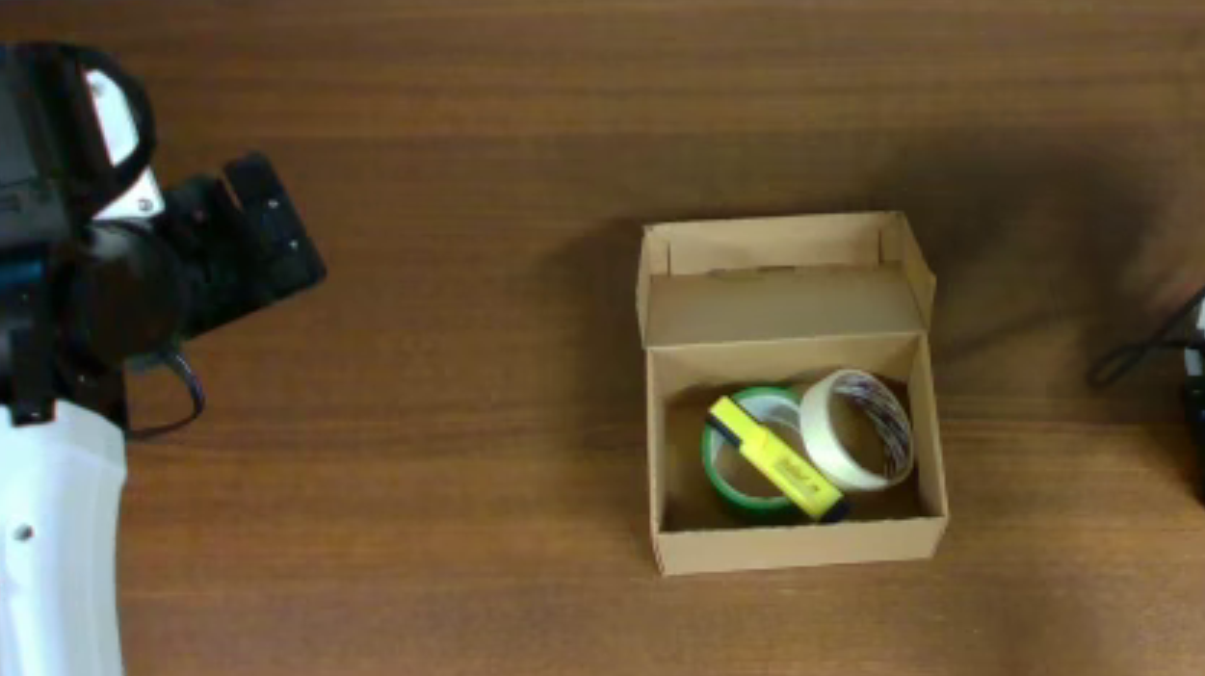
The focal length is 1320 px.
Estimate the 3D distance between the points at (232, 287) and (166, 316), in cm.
5.5
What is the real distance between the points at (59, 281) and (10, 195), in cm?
6.1
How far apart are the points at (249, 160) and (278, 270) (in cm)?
5.3
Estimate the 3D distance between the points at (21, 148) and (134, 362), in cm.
15.8
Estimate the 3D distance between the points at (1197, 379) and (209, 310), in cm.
60.6
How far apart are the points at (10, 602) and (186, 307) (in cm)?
20.5
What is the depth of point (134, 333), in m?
0.480
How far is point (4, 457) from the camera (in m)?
0.416
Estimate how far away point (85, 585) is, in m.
0.429
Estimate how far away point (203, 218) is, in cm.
60.4
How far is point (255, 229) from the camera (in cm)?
62.7
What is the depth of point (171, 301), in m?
0.560
